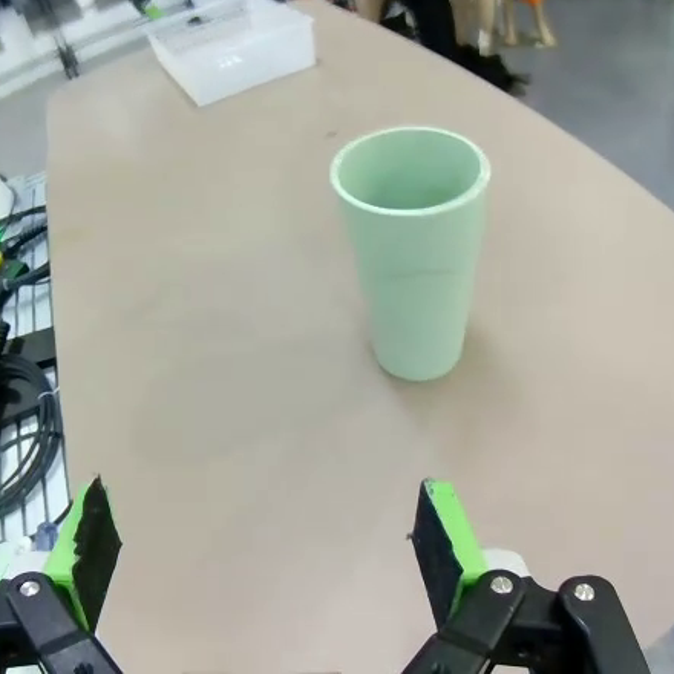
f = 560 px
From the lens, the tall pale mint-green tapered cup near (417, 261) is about 28.9 cm away.
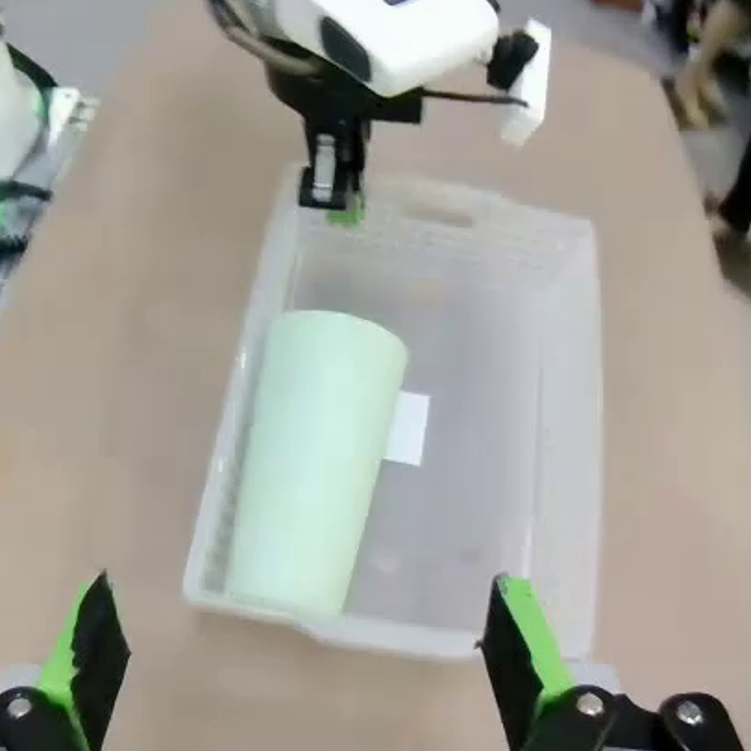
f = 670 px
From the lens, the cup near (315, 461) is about 33.3 cm away.
